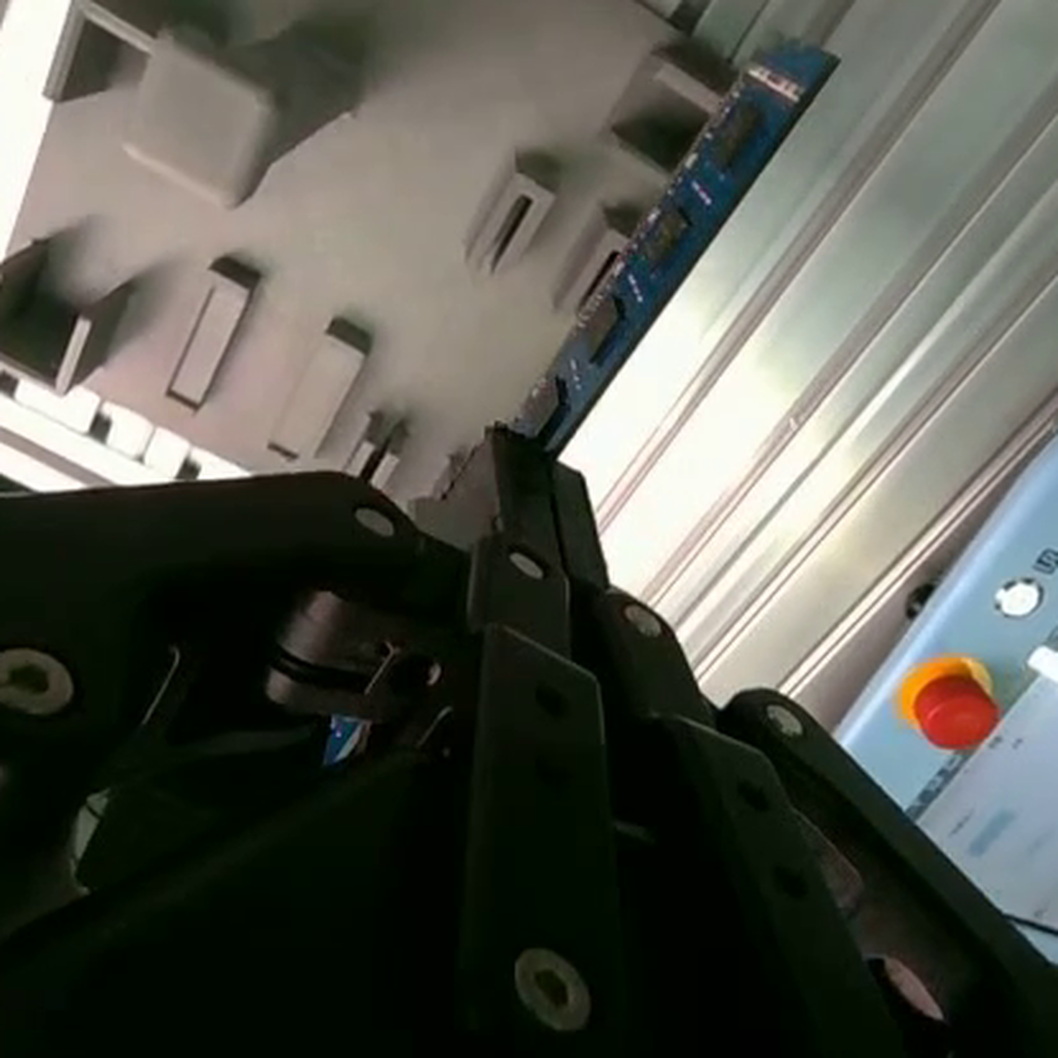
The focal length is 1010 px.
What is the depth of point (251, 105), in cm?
21.2
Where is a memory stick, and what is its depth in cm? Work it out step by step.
Location: (684, 212)
Edges: (534, 434), (805, 45)
Size in the image = sqrt((805 - 534)**2 + (434 - 45)**2) = 474 px
Actual size ~ 7.3 cm
Distance = focal length * actual size / size in the image = 1010 * 7.3 / 474 = 15.6 cm
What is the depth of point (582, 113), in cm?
33.5
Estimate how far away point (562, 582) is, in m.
0.13
